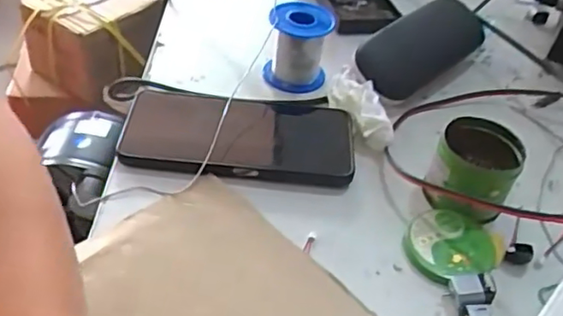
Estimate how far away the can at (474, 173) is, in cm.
41.7
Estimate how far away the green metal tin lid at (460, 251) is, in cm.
38.7
